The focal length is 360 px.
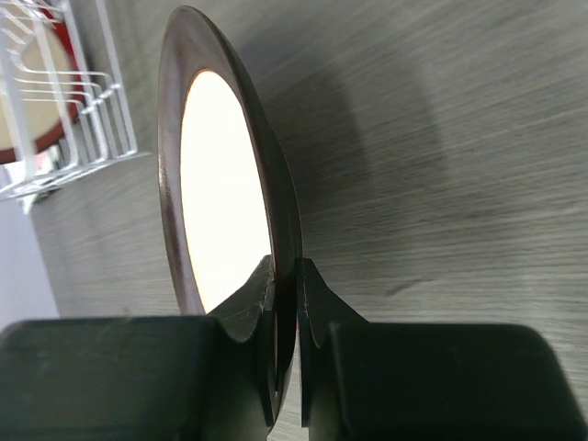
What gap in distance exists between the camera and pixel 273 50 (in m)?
0.232

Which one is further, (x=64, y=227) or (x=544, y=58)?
(x=64, y=227)

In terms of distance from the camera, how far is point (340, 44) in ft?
0.657

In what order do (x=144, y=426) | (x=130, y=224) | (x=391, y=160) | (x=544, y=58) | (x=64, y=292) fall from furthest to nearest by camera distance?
(x=64, y=292) → (x=130, y=224) → (x=391, y=160) → (x=544, y=58) → (x=144, y=426)

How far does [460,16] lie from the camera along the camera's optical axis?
0.159m

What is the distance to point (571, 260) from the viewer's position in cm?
15.1

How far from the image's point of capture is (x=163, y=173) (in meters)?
0.280

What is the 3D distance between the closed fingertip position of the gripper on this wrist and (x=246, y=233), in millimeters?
63

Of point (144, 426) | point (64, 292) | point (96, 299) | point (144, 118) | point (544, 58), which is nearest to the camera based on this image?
point (144, 426)

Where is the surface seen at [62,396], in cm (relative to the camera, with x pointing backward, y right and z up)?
(-3.0, -1.9, -1.5)

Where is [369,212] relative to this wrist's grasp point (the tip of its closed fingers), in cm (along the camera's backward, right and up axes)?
(-6.1, 4.6, 2.2)

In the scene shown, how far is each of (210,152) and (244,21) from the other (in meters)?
0.097

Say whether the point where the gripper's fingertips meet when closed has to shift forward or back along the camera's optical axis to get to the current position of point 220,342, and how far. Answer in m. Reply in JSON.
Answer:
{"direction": "back", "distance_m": 0.108}

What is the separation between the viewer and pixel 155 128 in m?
0.346

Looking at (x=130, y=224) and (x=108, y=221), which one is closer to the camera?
(x=130, y=224)

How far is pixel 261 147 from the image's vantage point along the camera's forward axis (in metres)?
0.124

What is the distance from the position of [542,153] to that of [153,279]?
1.283ft

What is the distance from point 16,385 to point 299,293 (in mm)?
86

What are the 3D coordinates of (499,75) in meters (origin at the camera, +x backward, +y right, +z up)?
(-0.154, 0.088, 0.062)

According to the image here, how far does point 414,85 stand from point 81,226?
539 millimetres

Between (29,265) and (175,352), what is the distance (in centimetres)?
89.3

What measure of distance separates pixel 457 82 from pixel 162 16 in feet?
0.847

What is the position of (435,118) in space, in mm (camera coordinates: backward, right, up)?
(-175, 68, 50)

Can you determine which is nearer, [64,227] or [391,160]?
[391,160]

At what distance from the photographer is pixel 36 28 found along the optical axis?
0.369 m

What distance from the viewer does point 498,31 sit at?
0.495 feet

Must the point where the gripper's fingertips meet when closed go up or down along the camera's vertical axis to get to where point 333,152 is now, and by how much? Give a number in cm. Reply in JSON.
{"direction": "up", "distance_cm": 5.9}
